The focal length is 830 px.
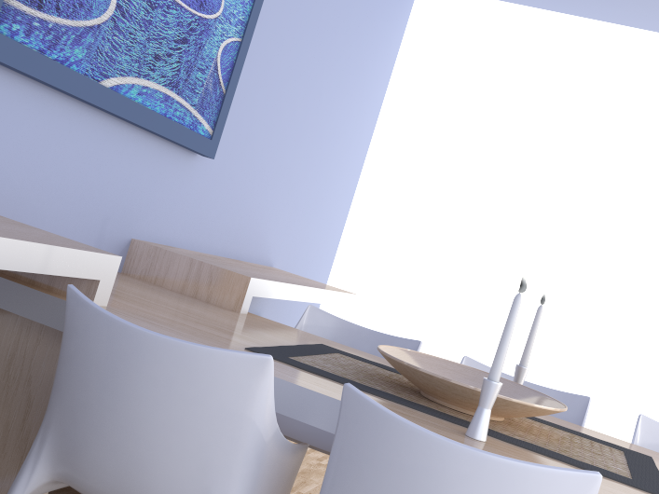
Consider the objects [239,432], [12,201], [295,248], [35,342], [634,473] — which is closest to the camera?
[239,432]

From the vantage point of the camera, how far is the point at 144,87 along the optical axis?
254 centimetres

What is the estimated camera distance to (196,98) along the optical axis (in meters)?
2.83

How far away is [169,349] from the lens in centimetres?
145

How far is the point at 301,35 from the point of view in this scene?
361 centimetres

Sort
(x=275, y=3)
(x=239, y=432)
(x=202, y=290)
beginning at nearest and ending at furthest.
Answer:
(x=239, y=432) < (x=202, y=290) < (x=275, y=3)

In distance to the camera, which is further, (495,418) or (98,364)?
(495,418)

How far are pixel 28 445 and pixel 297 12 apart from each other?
222cm

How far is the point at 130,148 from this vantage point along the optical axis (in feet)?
8.80

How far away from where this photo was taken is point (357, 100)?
4.49m

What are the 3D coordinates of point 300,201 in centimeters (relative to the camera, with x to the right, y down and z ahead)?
(-14, -23, 415)

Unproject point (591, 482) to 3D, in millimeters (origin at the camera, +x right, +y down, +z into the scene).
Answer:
(404, 363, 1259)

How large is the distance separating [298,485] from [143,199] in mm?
1468

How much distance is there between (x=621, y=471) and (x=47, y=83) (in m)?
1.68

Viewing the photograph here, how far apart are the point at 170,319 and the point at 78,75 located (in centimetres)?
72

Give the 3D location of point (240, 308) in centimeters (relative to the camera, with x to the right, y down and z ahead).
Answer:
(-29, 20, 269)

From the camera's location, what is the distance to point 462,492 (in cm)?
128

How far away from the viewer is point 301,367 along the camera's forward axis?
190cm

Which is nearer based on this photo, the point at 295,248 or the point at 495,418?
the point at 495,418

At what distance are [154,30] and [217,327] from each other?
0.94 metres

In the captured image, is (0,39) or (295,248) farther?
(295,248)

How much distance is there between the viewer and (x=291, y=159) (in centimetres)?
389

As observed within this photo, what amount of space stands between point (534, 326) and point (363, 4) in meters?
2.35
